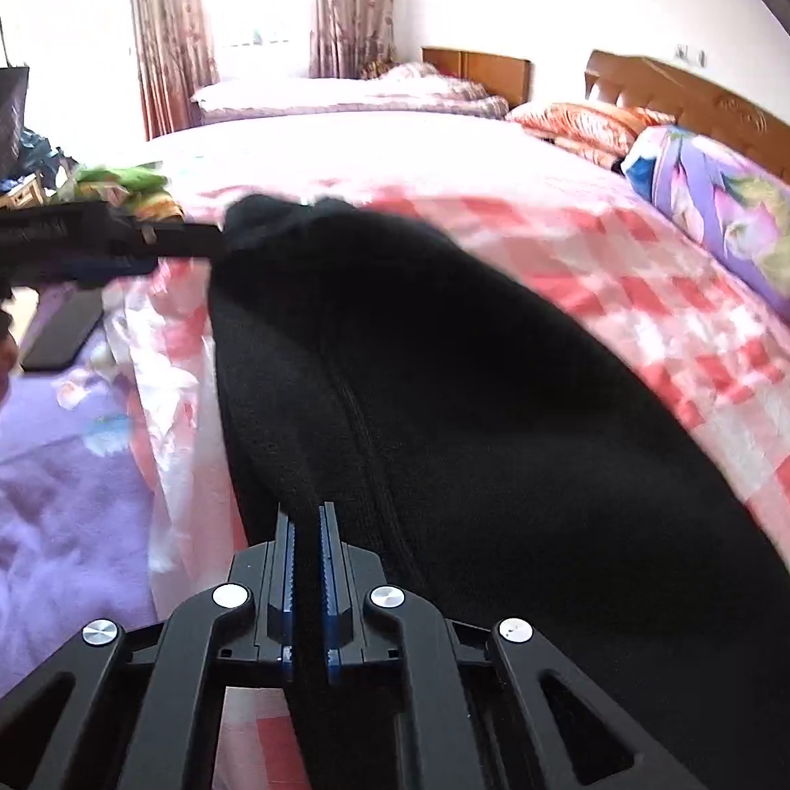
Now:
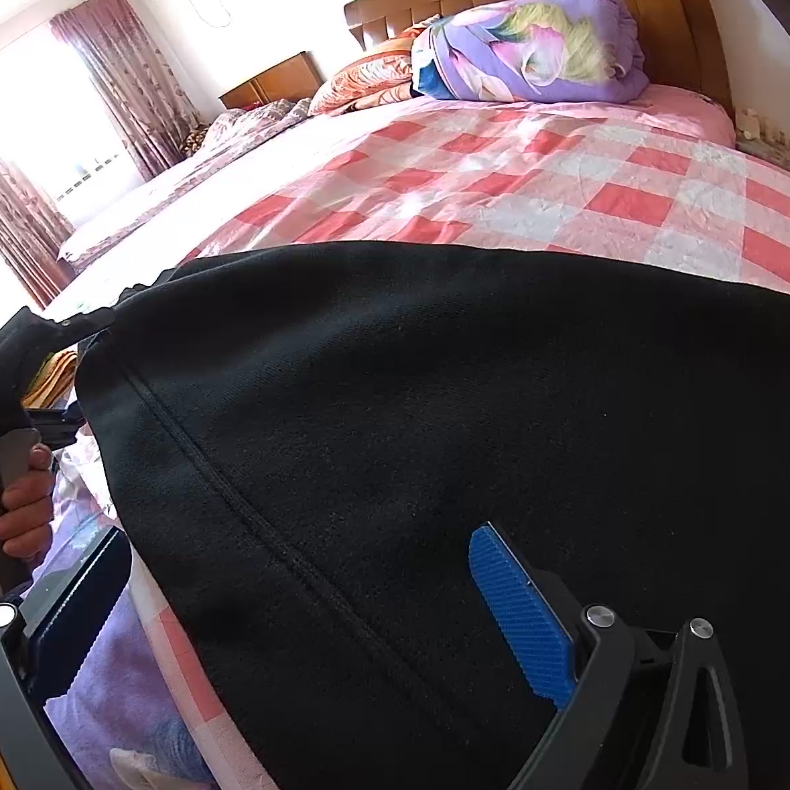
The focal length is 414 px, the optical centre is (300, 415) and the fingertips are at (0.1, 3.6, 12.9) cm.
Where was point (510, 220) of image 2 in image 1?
[732, 443]
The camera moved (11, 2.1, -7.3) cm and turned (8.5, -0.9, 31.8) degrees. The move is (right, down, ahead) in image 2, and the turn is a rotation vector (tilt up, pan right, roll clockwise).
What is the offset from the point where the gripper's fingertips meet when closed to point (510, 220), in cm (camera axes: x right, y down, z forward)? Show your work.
Same point in image 1: (732, 443)
Lens distortion: too large to triangulate
Depth by eye ≈ 23.0 cm
Right of the camera ≈ 14.2 cm
Down from the camera ≈ -13.1 cm
From the fingertips = (right, down, depth) − fingertips = (14.2, -13.1, 23.0) − (0.1, 3.6, 12.9) = (14.1, -16.7, 10.1) cm
Between the fingers? no
